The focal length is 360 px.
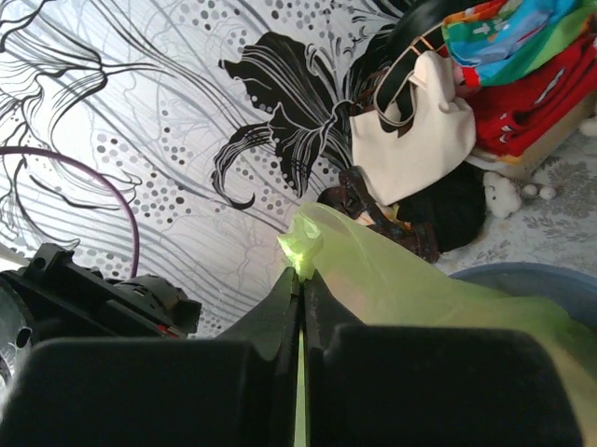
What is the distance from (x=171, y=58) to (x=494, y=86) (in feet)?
1.858

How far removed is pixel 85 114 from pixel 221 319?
1.730 ft

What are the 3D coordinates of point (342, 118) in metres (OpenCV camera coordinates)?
(0.097, -0.249, 0.818)

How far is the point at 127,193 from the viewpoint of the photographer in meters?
0.675

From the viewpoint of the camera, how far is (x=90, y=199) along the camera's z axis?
651 mm

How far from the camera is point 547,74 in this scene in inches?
22.03

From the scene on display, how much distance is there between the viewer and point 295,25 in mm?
693

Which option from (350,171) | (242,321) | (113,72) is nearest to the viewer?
(242,321)

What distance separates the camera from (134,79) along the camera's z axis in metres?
0.611

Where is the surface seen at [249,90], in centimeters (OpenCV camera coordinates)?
(-9.8, -26.9, 70.4)

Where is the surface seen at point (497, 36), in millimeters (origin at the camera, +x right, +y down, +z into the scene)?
(326, -317, 590)

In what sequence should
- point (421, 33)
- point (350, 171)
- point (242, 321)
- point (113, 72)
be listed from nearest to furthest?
point (242, 321), point (113, 72), point (421, 33), point (350, 171)

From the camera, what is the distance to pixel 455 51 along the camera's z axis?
1.909 feet

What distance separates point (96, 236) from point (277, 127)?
414 millimetres

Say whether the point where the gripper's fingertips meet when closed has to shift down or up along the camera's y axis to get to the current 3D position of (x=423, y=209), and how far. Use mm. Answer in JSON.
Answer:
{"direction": "up", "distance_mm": 55}

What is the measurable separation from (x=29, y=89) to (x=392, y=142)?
63.8 centimetres

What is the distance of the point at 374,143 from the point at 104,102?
51.4 cm

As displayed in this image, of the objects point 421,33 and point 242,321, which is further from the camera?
point 421,33

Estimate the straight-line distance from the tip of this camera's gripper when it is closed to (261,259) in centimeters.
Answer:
72.3

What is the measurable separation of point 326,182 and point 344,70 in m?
0.250

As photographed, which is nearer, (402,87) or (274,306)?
(274,306)

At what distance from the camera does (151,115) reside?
0.644m

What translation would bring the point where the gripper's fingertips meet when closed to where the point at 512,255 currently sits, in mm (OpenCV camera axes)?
(351, 26, 443)

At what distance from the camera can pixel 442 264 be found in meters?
0.671

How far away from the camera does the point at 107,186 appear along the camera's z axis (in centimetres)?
64.8

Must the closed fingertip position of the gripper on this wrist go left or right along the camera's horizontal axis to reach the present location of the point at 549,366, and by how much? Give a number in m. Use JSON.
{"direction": "right", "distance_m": 0.023}

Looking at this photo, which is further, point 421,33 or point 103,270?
point 103,270
